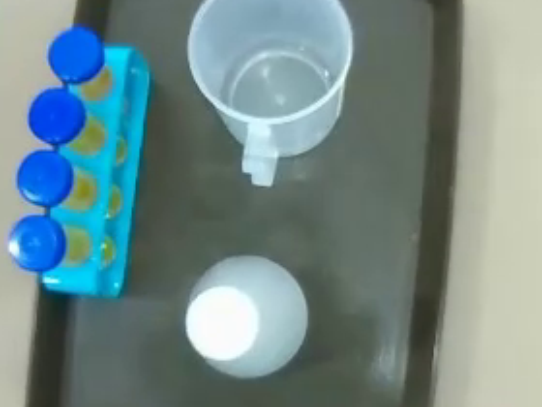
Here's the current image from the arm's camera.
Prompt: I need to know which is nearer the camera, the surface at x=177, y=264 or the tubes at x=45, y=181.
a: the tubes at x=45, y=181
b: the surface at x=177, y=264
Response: a: the tubes at x=45, y=181

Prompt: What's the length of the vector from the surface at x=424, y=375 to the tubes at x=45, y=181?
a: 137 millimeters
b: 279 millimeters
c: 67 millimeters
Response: b: 279 millimeters

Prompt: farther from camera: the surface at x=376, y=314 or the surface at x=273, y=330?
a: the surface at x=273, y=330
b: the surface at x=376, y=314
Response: b: the surface at x=376, y=314

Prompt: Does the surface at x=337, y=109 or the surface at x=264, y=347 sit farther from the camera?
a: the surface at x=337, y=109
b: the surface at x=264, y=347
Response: a: the surface at x=337, y=109

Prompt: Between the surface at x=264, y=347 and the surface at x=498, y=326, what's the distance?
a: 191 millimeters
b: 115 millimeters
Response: a: 191 millimeters

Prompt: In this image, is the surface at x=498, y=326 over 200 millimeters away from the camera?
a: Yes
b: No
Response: a: Yes

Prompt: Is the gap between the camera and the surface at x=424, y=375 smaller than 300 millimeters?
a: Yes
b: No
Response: b: No

